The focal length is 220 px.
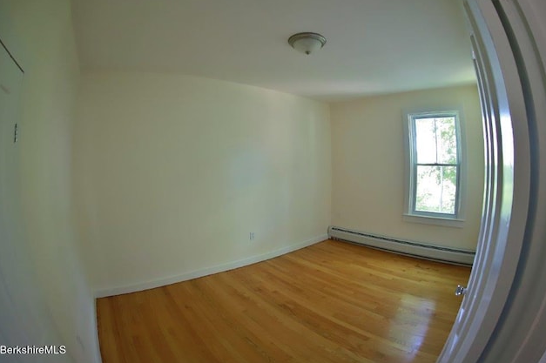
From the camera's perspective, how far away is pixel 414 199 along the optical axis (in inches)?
140

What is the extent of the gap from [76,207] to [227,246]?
5.64 feet

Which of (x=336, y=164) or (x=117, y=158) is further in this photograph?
(x=336, y=164)

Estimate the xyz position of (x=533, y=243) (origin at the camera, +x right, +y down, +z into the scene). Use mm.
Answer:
(524, 124, 435)

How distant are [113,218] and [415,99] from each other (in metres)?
4.48

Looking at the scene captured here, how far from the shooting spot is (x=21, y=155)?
660mm

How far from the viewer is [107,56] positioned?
2096 mm

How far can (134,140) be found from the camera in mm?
2527

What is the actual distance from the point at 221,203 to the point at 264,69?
1.79 metres

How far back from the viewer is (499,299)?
48cm

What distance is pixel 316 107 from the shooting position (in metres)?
4.09

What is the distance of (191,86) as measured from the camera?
277 centimetres

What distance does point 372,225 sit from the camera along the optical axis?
3.94 m

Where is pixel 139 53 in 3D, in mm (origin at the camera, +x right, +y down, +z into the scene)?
(-1254, -1208, 2084)

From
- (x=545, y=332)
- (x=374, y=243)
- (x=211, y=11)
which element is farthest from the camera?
(x=374, y=243)

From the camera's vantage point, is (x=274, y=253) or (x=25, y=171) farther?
(x=274, y=253)

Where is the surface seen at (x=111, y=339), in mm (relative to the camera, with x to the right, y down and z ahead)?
(-1310, 1291, 1807)

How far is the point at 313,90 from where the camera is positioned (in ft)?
11.2

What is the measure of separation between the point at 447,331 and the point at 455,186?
88.8 inches

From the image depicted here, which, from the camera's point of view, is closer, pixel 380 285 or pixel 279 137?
pixel 380 285

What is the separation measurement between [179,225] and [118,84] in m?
1.73

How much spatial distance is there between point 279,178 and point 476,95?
301 centimetres

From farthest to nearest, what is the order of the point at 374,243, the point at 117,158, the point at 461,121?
the point at 374,243 → the point at 461,121 → the point at 117,158
